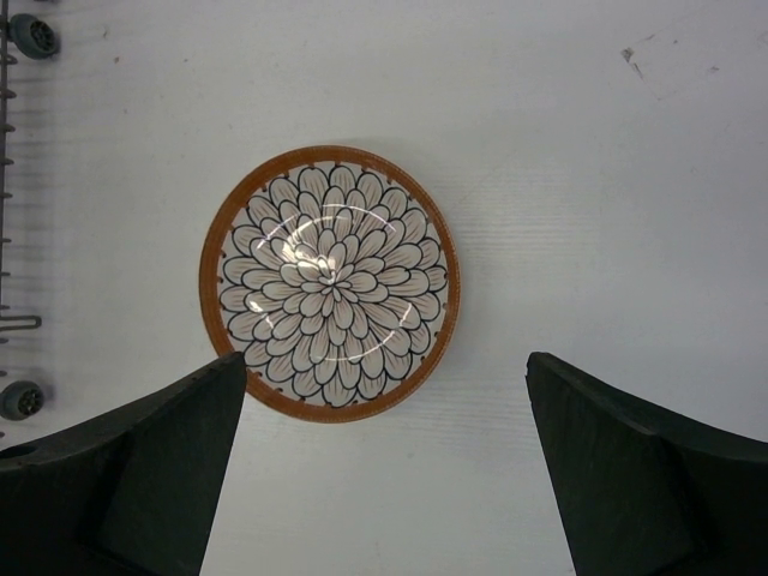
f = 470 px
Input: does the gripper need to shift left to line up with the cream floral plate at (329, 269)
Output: yes
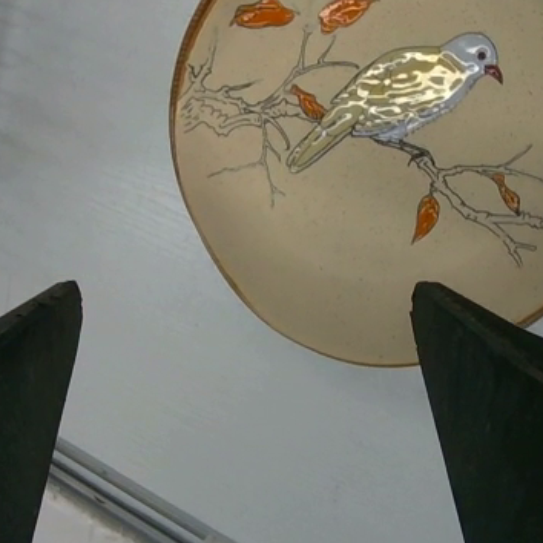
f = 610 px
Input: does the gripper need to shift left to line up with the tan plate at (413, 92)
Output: no
